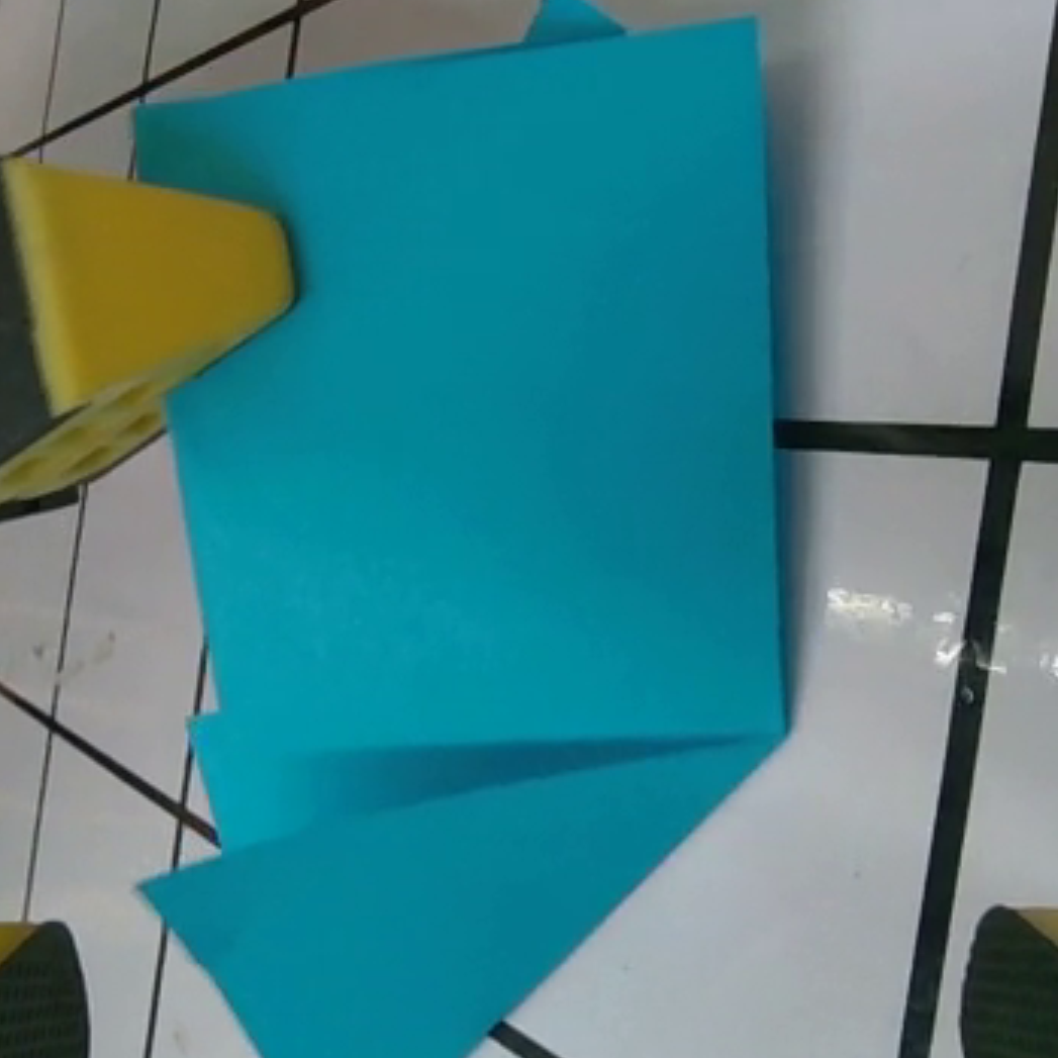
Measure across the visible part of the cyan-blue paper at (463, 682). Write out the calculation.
True size ≈ 15.5 cm
Opposite edges: (456, 57), (468, 1051)
Size in the image = √((468 − 456)² + (1051 − 57)²) = 994 px
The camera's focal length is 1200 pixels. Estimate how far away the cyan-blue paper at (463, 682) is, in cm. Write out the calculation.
Distance from the camera = focal length × true size / size in the image = 1200 × 15.5 / 994 = 18.7 cm
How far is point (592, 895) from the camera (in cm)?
17.9
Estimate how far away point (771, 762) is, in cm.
16.0
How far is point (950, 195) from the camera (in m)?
0.15
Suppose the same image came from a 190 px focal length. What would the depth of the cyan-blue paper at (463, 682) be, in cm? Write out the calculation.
Distance from the camera = focal length × true size / size in the image = 190 × 15.5 / 994 = 3.0 cm
